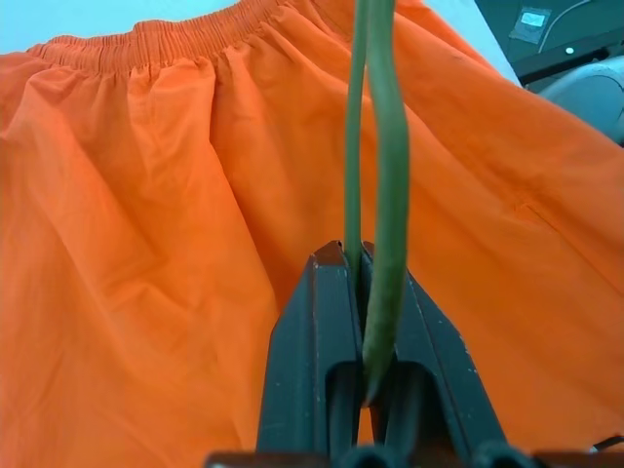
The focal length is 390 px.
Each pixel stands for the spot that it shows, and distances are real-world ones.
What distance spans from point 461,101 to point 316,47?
8.9cm

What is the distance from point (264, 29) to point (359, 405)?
23.6 centimetres

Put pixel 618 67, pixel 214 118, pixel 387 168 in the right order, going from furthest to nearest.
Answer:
pixel 618 67, pixel 214 118, pixel 387 168

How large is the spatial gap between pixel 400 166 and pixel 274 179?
0.150 metres

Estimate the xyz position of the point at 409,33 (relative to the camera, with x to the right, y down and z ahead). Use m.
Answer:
(0.057, -0.113, 0.217)

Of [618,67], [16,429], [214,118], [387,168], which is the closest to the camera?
[387,168]

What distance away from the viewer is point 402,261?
64mm

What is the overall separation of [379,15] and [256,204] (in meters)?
0.142

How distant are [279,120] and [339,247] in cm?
15.0

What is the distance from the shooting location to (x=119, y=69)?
0.235m

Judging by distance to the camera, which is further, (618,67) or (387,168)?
(618,67)

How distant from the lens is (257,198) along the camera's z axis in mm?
201

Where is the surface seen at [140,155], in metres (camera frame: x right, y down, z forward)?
(-0.090, -0.041, 0.206)

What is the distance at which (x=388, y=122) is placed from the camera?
0.203 ft

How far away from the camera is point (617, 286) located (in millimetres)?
182

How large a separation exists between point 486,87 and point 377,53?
0.586ft

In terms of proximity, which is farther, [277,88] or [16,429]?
[277,88]

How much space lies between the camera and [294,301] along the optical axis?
7.2cm

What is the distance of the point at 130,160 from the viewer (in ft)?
0.681

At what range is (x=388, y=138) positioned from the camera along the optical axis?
62 millimetres

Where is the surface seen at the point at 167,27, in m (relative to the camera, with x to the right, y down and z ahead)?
(-0.090, -0.130, 0.243)

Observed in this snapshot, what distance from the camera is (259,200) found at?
20.1cm
